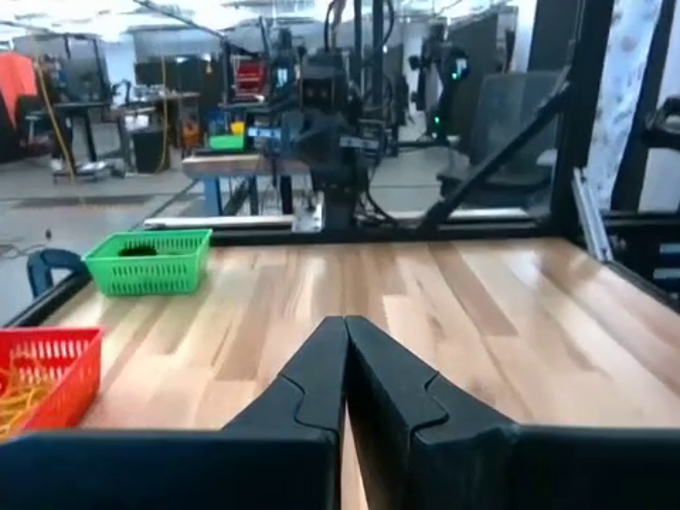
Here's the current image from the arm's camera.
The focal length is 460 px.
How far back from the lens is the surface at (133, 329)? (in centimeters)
50.7 centimeters
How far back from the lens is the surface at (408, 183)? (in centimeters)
368.5 centimeters
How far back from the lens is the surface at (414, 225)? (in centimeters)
77.4 centimeters
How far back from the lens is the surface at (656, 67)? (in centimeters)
268.0 centimeters
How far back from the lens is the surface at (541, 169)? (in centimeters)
241.7 centimeters
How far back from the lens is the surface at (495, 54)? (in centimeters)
341.7 centimeters
